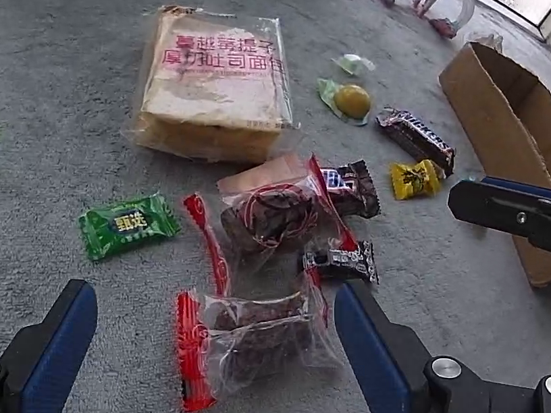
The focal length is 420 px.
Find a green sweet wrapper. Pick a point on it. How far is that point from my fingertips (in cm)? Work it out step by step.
Where the fingertips would meet: pixel (215, 284), depth ≈ 13.1 cm
Green sweet wrapper: pixel (121, 226), depth ≈ 19.8 cm
Forward = object depth - fingertip depth = 19.8 - 13.1 = 6.7 cm
Right of the fingertips ≈ -4.6 cm
Down from the fingertips ≈ -1.1 cm
Straight-line distance = √(forward² + right² + down²) = √(6.7² + (-4.6)² + (-1.1)²) = 8.2 cm
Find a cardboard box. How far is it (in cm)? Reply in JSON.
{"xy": [522, 138], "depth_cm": 28.6}
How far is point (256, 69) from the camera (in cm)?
24.8
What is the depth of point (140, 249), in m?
0.20
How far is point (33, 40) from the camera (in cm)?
26.4
